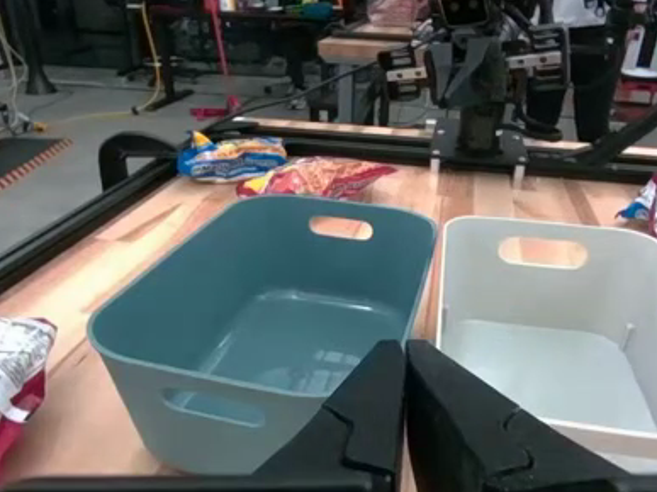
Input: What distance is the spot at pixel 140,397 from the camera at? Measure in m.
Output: Close to 0.251 m.
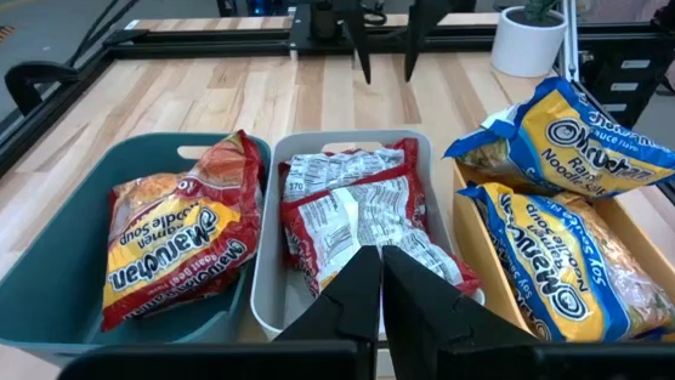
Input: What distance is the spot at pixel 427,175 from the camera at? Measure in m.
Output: Close to 0.341 m.
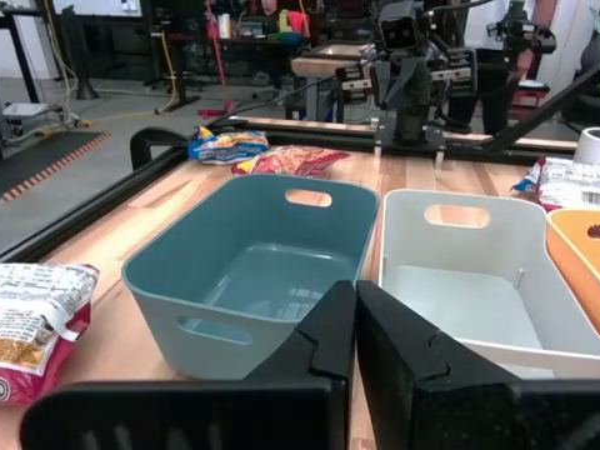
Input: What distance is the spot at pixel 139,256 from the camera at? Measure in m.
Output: Close to 0.275 m.
